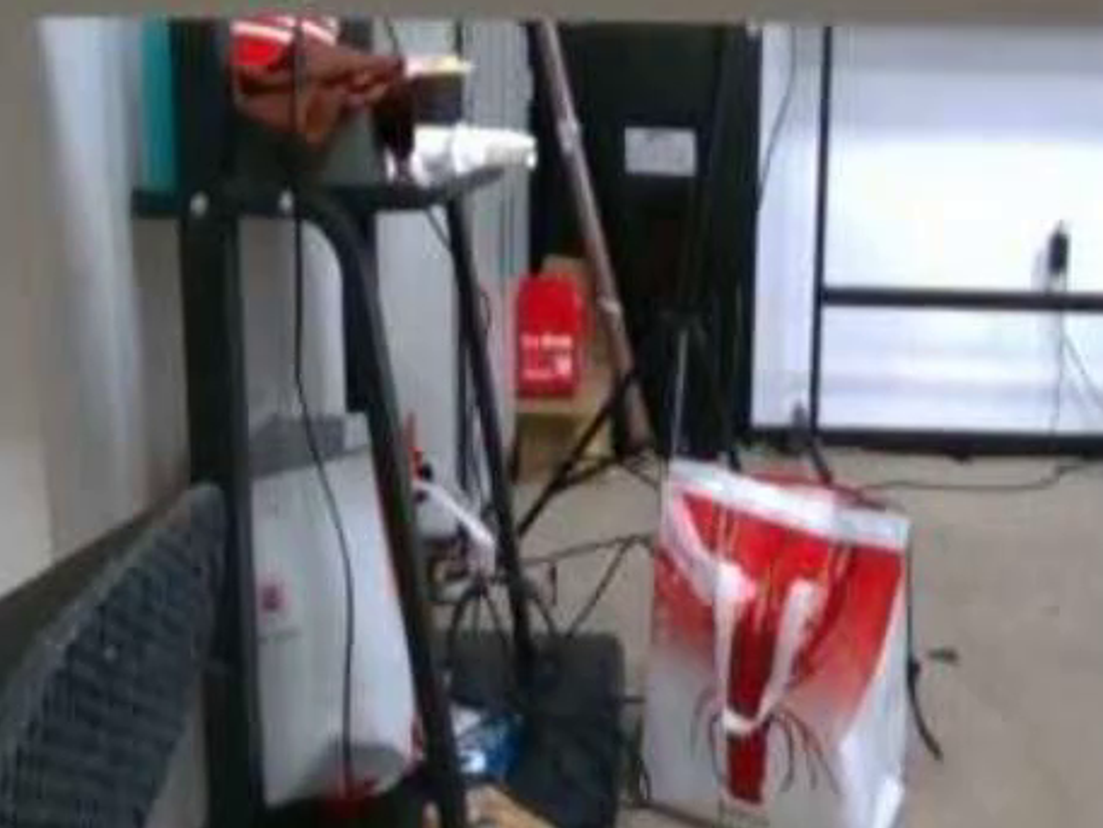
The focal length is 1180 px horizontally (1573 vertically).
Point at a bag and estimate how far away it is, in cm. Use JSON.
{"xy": [778, 684], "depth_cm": 130.9}
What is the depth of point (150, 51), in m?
1.01
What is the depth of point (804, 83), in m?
2.82
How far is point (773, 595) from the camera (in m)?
1.31
